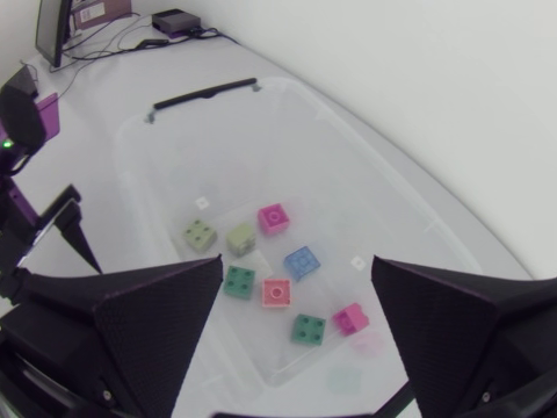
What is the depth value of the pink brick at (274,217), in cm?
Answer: approx. 34.3 cm
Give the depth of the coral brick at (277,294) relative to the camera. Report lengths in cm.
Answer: approx. 28.1 cm
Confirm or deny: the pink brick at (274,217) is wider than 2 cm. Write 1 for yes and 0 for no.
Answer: 1
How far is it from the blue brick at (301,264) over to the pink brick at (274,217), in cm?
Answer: approx. 7.3 cm
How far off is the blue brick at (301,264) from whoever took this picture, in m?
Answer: approx. 0.307 m
